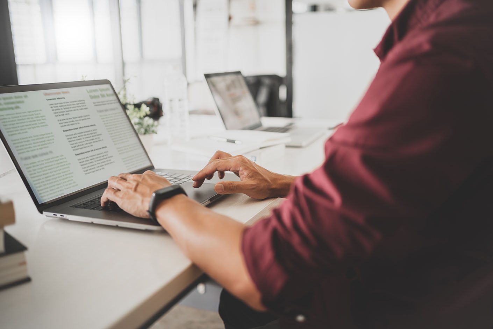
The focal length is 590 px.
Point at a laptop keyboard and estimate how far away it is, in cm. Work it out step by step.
Position in the image: (115, 207)
Edge pixels: (72, 207), (192, 175)
Span in pixels = √((192 − 72)² + (207 − 175)²) = 124 px
Physical span ≈ 21.4 cm
Distance from the camera = focal length × physical span ÷ span in pixels = 590 × 21.4 ÷ 124 = 101.8 cm
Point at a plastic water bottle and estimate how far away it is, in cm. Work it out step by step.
Position in the image: (176, 106)
Edge pixels: (175, 67), (177, 141)
Span in pixels = √((177 − 175)² + (141 − 67)²) = 74 px
Physical span ≈ 21.4 cm
Distance from the camera = focal length × physical span ÷ span in pixels = 590 × 21.4 ÷ 74 = 170.6 cm
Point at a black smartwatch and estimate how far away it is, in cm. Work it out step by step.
Position in the image: (162, 197)
Edge pixels: (147, 213), (179, 185)
Span in pixels = √((179 − 147)² + (213 − 185)²) = 43 px
Physical span ≈ 6.5 cm
Distance from the camera = focal length × physical span ÷ span in pixels = 590 × 6.5 ÷ 43 = 89.2 cm
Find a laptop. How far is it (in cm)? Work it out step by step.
Position in the image: (248, 111)
Edge pixels: (204, 75), (308, 143)
Span in pixels = √((308 − 204)² + (143 − 75)²) = 124 px
Physical span ≈ 35.9 cm
Distance from the camera = focal length × physical span ÷ span in pixels = 590 × 35.9 ÷ 124 = 170.8 cm
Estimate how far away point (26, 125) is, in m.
1.009
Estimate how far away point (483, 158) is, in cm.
76.6
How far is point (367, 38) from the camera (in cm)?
231.0
